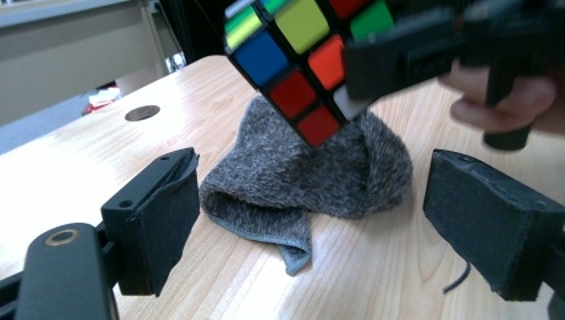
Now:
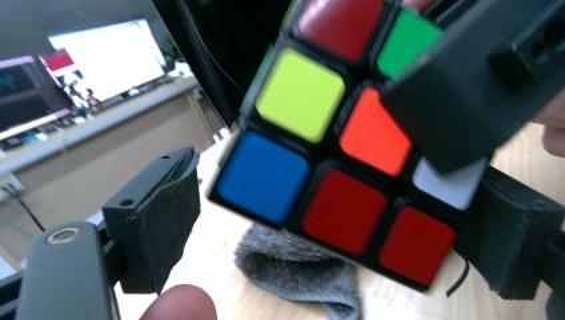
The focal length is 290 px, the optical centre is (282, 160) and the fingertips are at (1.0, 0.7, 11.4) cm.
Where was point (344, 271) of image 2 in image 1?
[301, 220]
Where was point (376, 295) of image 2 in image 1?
[326, 243]
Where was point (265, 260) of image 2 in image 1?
[227, 200]
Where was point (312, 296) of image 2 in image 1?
[270, 238]
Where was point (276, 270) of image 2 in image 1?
[236, 210]
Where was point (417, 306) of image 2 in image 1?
[359, 255]
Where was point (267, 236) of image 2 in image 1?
[234, 179]
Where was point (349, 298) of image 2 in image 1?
[304, 243]
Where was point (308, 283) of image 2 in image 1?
[267, 226]
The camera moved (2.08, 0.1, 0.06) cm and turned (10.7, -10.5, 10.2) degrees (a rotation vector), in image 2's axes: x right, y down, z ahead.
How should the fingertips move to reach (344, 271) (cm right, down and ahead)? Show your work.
Same point in image 1: (301, 220)
Lens distortion: small
Without the rotation = (301, 220) rotated by (-10.7, 10.5, -10.2) degrees = (375, 273)
Disparity in x = 375 - 344 = 31 px
Pixels from centre = 375 - 282 = 93 px
Depth = (focal length · move right - pixels from centre · move ahead) / disparity = (290 · 2.08 - 93 · 0.06) / 31 = (603.2 - 5.58) / 31 = 597.62 / 31 = 19.3 cm
Right of the camera = (x - centre x) · depth / focal length = (344 - 282) · 19.3 / 290 = 4.1 cm
Down from the camera = (y - centre y) · depth / focal length = (271 - 160) · 19.3 / 290 = 7.4 cm
From the fingertips = (right, down, depth) - fingertips = (4.1, 7.4, 19.3) - (1.0, 0.7, 11.4) = (3.1, 6.7, 7.9) cm
Between the fingers? no
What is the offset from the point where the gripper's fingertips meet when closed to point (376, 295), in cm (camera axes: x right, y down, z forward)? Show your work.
Same point in image 1: (326, 243)
Lens distortion: small
Without the rotation = (326, 243) rotated by (-10.7, 10.5, -10.2) degrees = (410, 296)
Disparity in x = 410 - 376 = 34 px
Pixels from centre = 410 - 282 = 128 px
Depth = (focal length · move right - pixels from centre · move ahead) / disparity = (290 · 2.08 - 128 · 0.06) / 34 = (603.2 - 7.68) / 34 = 595.52 / 34 = 17.5 cm
Right of the camera = (x - centre x) · depth / focal length = (376 - 282) · 17.5 / 290 = 5.7 cm
Down from the camera = (y - centre y) · depth / focal length = (295 - 160) · 17.5 / 290 = 8.1 cm
From the fingertips = (right, down, depth) - fingertips = (5.7, 8.1, 17.5) - (1.0, 0.7, 11.4) = (4.7, 7.4, 6.1) cm
Between the fingers? no
